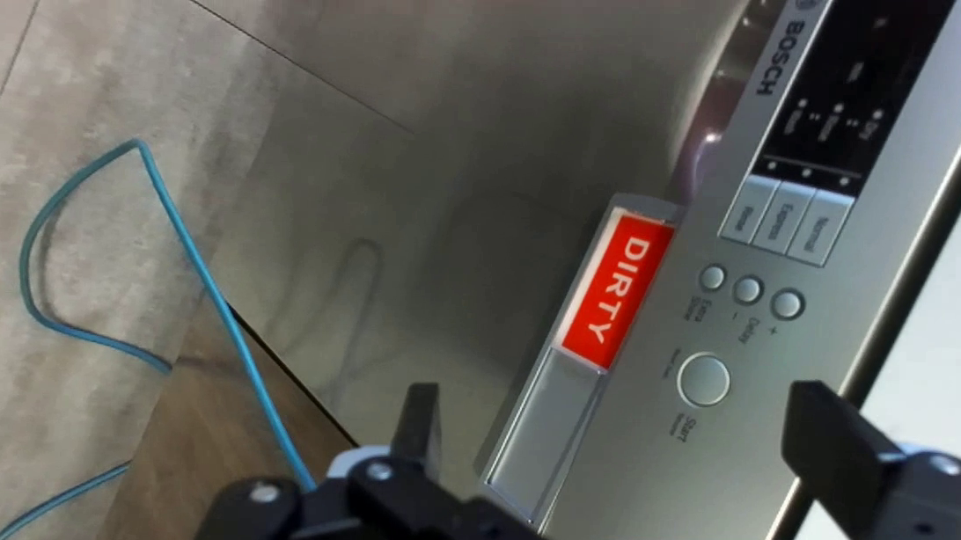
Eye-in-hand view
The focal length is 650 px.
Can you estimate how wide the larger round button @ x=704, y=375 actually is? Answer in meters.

0.021 meters or so.

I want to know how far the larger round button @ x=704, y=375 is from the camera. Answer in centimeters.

It's about 27.5 centimeters away.

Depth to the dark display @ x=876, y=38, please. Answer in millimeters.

266 millimeters.

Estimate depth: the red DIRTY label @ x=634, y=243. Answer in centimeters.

Close to 32.4 centimeters.

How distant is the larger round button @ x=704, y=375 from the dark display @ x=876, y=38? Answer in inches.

About 6.1 inches apart.

